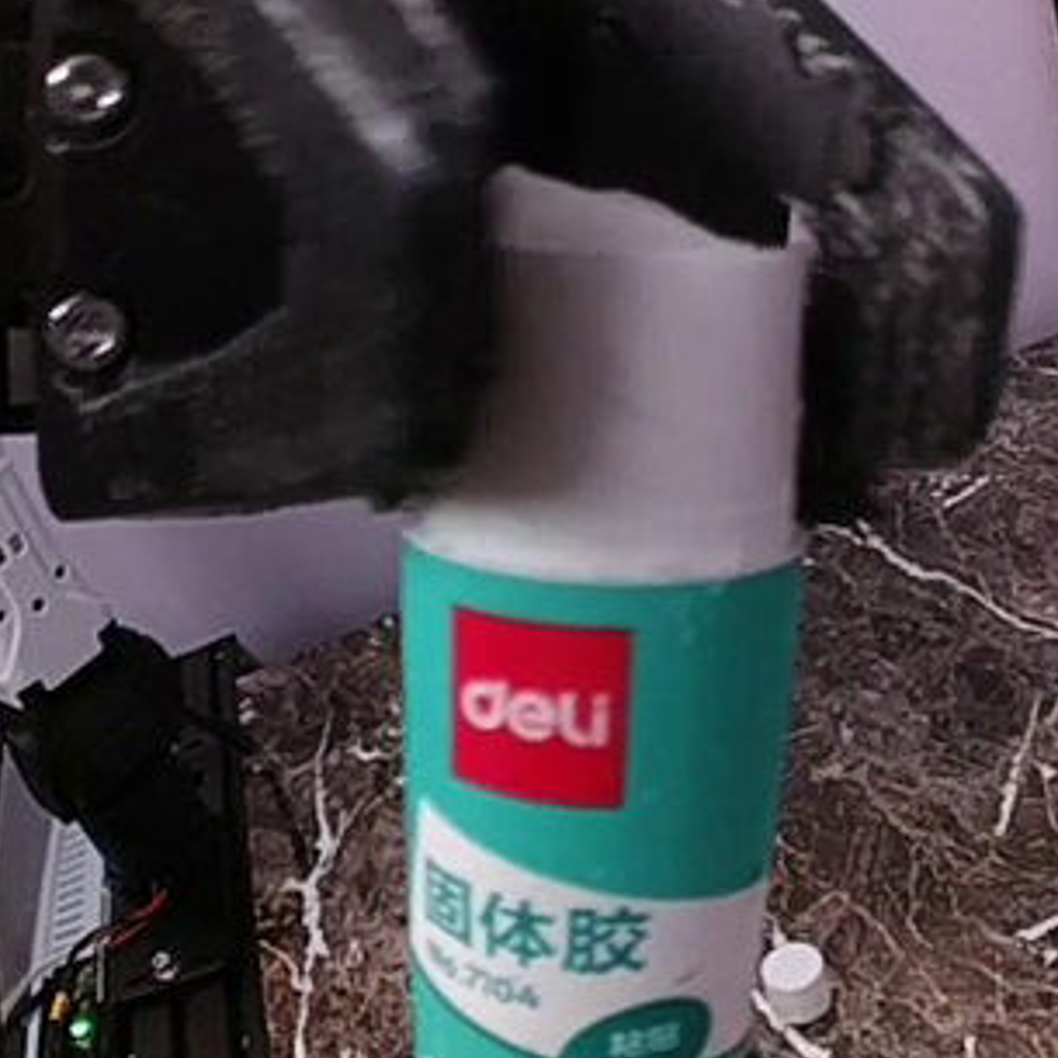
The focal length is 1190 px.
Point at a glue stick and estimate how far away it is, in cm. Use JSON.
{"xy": [608, 567], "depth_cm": 5.8}
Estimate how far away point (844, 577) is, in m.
0.65
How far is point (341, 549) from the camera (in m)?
0.79
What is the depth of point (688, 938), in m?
0.06
